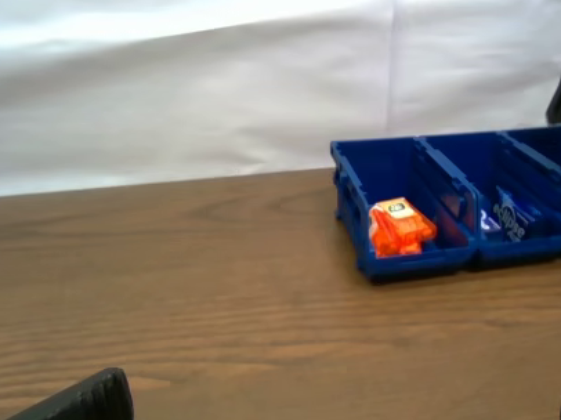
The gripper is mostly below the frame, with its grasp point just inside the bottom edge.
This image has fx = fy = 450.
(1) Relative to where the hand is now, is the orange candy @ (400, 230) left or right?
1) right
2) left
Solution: 1
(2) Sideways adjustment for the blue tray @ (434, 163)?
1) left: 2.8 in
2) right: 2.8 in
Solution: 2
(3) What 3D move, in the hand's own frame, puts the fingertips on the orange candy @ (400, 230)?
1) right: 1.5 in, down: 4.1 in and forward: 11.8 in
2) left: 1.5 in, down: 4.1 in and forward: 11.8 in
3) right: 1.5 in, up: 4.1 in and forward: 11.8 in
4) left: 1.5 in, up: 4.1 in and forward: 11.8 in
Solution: 1
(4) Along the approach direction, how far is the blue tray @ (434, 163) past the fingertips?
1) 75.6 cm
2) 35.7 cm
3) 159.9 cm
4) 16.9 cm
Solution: 2
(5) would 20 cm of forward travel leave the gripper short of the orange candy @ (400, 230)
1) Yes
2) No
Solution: 1
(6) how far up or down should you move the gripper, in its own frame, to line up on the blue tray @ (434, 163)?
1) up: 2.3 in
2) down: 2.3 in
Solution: 2
